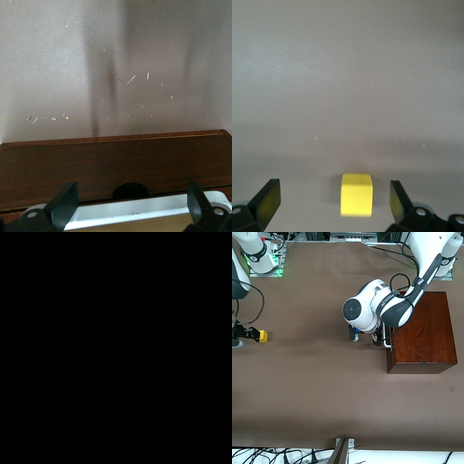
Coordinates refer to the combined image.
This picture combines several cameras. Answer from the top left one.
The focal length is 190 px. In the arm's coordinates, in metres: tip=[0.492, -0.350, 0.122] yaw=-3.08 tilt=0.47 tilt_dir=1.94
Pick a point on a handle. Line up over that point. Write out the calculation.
Handle: at (147, 210)
Where the gripper would land: (132, 189)
Offset right in the picture ≈ 0.010 m
Offset up in the picture ≈ -0.001 m
Picture right, in the arm's axes = (cos(yaw), sin(yaw)) = (cos(-3.08), sin(-3.08)) = (-0.998, -0.062)
Picture up, in the arm's axes = (-sin(yaw), cos(yaw)) = (0.062, -0.998)
Move = offset right * picture right + offset up * picture up = 0.010 * (-0.998, -0.062) + (-0.001) * (0.062, -0.998) = (-0.010, 0.000) m
New position = tip + move = (0.492, -0.350) + (-0.010, 0.000) = (0.482, -0.350) m
Distance to move = sqrt((-0.010)^2 + 0.000^2) = 0.010 m
Lined up before the move (within 0.02 m)? 0.010 < 0.02, so yes
